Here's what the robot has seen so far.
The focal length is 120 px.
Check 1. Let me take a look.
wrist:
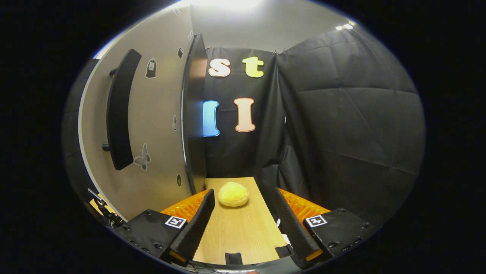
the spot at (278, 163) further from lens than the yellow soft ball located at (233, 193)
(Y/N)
Y
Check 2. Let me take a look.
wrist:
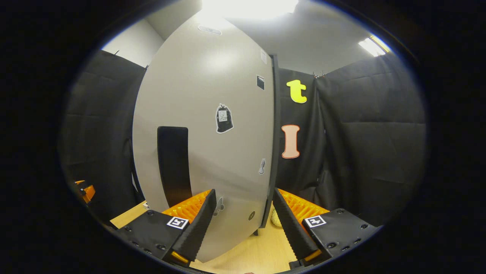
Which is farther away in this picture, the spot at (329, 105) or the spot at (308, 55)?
The spot at (308, 55)
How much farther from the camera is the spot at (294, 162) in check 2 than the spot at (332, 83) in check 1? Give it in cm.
41.4 cm
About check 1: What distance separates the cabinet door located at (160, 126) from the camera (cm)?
18.7 cm
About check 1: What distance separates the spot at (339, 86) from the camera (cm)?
36.6 cm
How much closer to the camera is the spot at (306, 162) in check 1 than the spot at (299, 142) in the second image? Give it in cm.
20.0 cm
